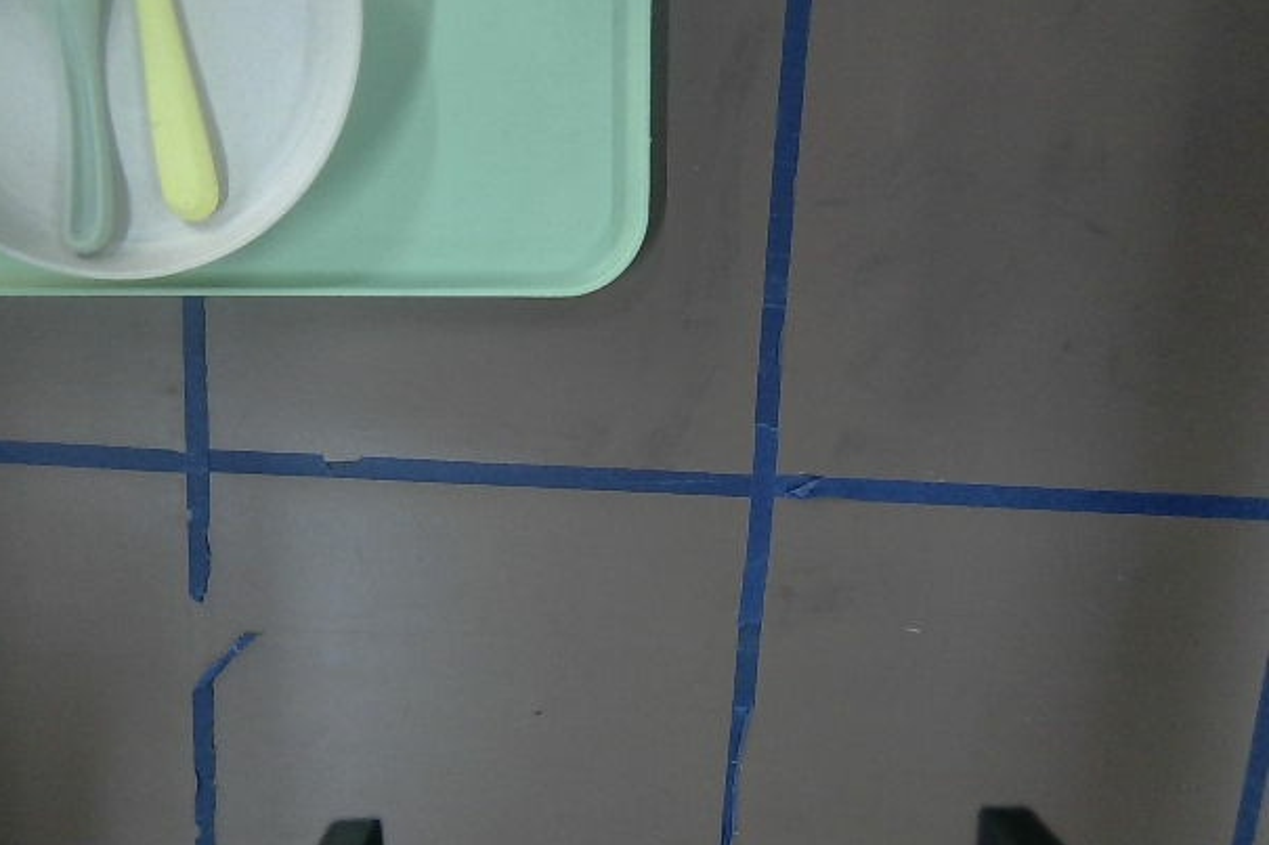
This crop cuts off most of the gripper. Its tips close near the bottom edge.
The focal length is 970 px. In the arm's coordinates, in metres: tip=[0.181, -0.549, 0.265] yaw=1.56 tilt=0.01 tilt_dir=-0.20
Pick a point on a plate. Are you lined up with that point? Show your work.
Plate: pixel (273, 40)
Spot straight below the gripper: (636, 546)
Gap right in the image ≈ -0.140 m
Gap up in the image ≈ 0.210 m
Image right, in the arm's axes = (cos(yaw), sin(yaw)) = (cos(1.56), sin(1.56)) = (0.011, 1.000)
Image up, in the arm's axes = (-sin(yaw), cos(yaw)) = (-1.000, 0.011)
Move = gap right × image right + gap up × image up = -0.140 × (0.011, 1.000) + 0.210 × (-1.000, 0.011) = (-0.212, -0.138) m
Goal = tip + move = (0.181, -0.549) + (-0.212, -0.138) = (-0.031, -0.687) m
Length of the move = √((-0.212)² + (-0.138)²) = 0.253 m
Lined up (within 0.02 m)? 0.253 ≥ 0.02, so no
